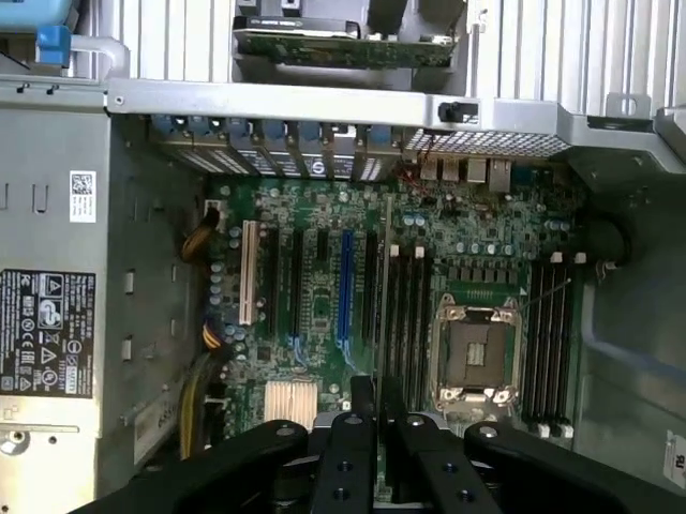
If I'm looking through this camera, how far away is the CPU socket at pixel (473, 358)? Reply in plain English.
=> Around 36.2 cm.
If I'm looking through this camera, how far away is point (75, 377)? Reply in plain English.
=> Around 21.2 cm.
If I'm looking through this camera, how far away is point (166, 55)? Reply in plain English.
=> Around 37.1 cm.
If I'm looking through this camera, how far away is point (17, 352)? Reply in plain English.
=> Around 21.0 cm.
